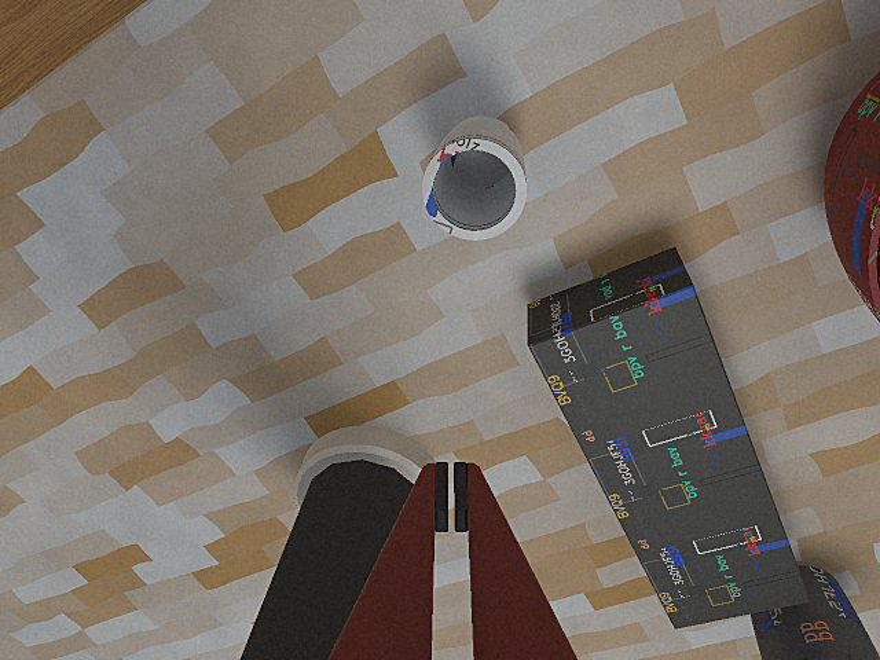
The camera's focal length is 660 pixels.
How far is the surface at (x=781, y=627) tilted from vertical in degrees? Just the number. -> 2
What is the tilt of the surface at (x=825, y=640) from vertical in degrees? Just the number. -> 1
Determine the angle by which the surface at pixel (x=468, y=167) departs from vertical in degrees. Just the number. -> 90
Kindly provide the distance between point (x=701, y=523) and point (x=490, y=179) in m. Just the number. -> 0.207
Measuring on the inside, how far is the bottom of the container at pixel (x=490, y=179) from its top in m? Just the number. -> 0.048
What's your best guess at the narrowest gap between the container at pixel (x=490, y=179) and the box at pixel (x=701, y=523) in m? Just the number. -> 0.058
